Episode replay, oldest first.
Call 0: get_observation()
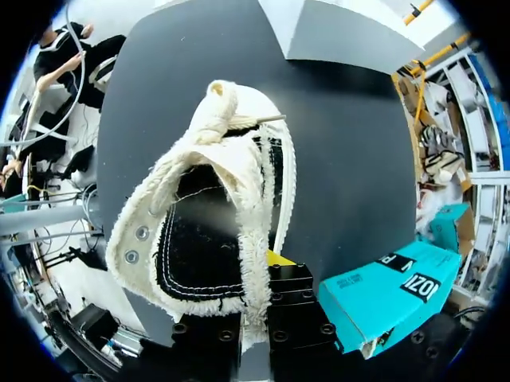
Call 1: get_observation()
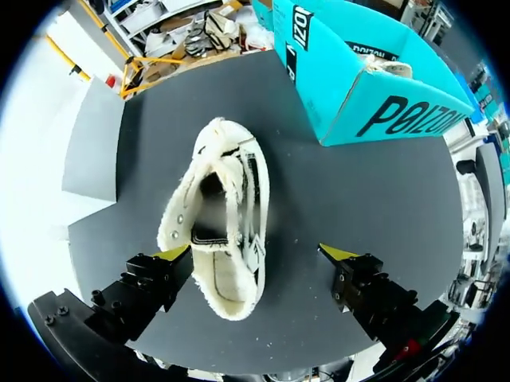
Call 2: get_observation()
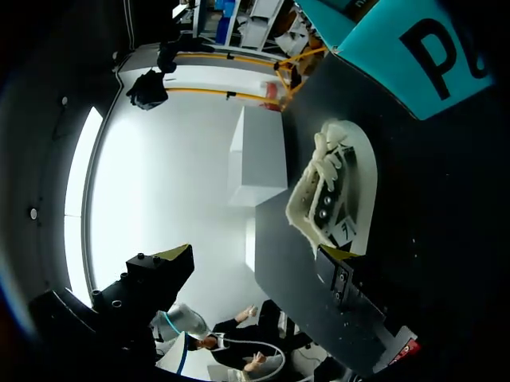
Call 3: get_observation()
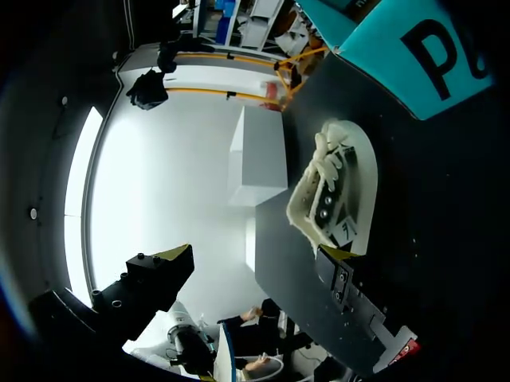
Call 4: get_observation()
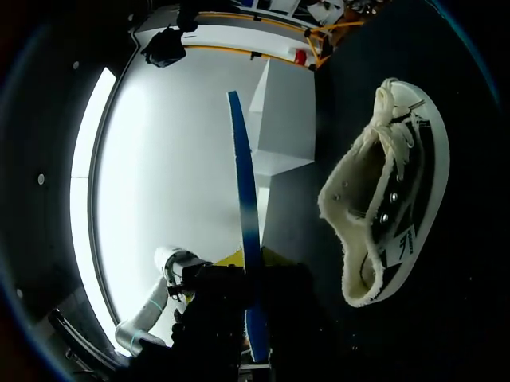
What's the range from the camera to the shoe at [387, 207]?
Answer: 9.6 centimeters
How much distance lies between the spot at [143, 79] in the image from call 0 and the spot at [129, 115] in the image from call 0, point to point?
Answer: 8.0 centimeters
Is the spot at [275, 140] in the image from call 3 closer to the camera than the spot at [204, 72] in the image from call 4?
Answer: yes
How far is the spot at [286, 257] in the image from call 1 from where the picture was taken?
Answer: 21.6 centimeters
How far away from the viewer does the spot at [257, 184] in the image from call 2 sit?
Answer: 47.8 centimeters
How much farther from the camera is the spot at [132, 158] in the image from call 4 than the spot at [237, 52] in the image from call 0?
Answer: 116.7 centimeters
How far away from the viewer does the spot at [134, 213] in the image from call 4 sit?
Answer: 141.4 centimeters
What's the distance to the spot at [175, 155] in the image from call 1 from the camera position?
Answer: 26.3 centimeters
